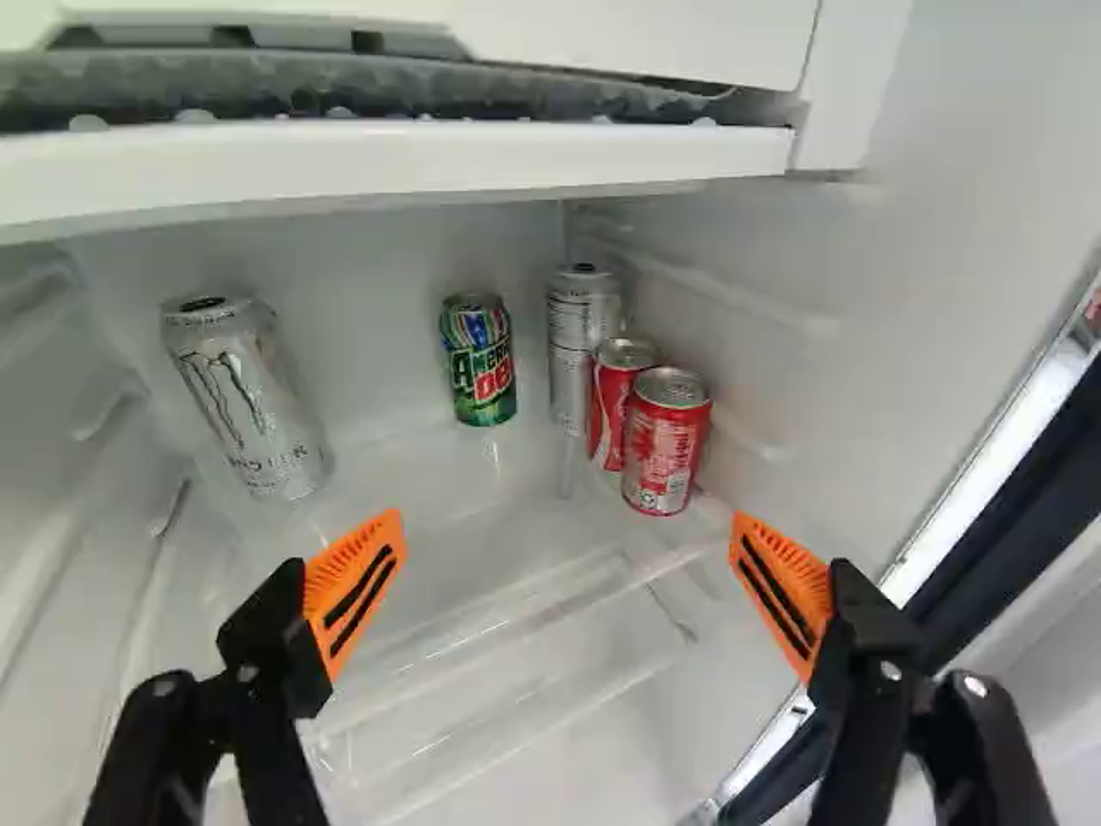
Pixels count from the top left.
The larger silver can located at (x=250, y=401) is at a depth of 10.8 inches.
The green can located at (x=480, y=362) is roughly 2.3 inches across.
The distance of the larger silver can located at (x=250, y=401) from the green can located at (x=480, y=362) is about 6.8 inches.
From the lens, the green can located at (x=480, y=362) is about 14.5 inches away.
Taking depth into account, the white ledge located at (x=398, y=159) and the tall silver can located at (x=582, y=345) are 9.7 inches apart.
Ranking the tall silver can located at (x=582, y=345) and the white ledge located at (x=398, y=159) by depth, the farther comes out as the tall silver can.
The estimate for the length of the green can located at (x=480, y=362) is 5.0 inches.
